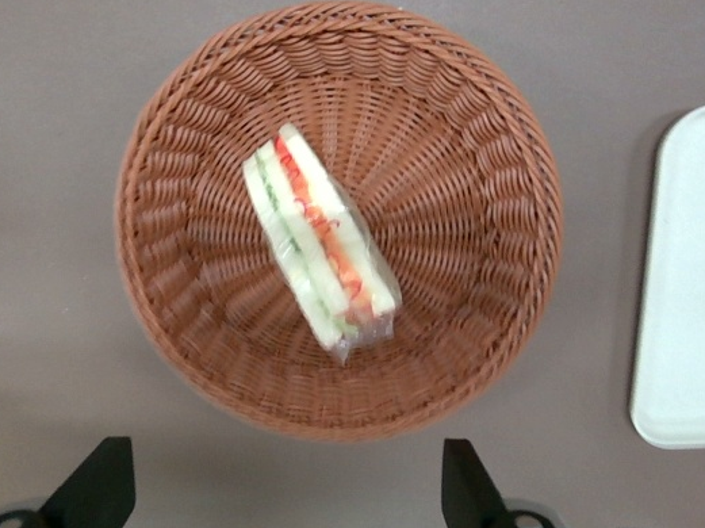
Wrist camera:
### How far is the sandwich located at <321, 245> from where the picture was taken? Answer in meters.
approximately 0.293 meters

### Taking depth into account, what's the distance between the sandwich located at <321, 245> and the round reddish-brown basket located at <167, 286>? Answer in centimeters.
approximately 14.2 centimeters

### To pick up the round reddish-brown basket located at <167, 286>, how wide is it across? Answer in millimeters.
approximately 287 millimeters

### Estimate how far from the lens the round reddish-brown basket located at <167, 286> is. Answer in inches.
approximately 14.8 inches

